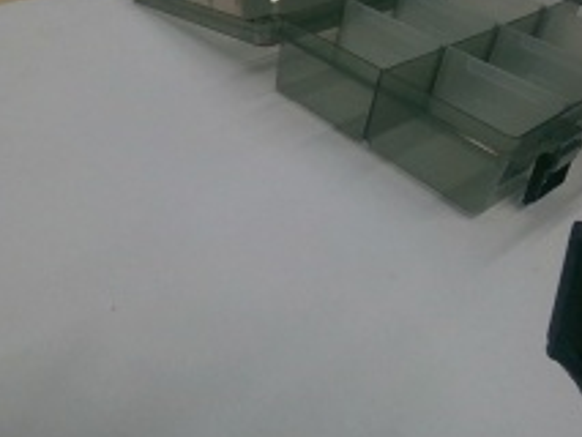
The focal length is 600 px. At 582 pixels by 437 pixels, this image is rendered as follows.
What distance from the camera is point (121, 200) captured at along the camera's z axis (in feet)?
0.80

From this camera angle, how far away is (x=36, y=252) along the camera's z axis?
0.22 meters

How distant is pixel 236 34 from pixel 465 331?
0.650ft

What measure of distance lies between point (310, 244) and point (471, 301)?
0.208 feet

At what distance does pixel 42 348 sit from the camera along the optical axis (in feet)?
0.61

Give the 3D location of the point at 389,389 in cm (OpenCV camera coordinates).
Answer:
(3.1, 5.5, 19.9)

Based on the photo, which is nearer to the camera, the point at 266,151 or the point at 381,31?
the point at 266,151

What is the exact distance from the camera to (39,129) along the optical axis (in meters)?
0.27

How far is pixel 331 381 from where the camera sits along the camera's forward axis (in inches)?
7.79

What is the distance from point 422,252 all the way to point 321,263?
0.140ft

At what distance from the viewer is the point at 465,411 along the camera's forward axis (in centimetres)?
19.8

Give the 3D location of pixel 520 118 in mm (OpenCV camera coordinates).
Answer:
(102, -45, 283)

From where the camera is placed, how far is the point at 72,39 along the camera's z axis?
13.30 inches

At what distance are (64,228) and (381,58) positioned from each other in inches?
7.39

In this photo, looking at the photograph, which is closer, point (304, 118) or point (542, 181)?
point (542, 181)

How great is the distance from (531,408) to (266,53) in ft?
0.78

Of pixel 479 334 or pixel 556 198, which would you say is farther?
pixel 556 198

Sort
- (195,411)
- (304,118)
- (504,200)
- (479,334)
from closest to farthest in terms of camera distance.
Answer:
(195,411), (479,334), (504,200), (304,118)

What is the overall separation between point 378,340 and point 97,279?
10.3cm

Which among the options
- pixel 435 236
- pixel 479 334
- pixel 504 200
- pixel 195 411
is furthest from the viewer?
pixel 504 200

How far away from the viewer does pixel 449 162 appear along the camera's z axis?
0.27 m

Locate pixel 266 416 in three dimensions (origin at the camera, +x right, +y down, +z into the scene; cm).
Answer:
(-0.8, 6.1, 18.4)

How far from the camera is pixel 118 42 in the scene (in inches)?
13.49
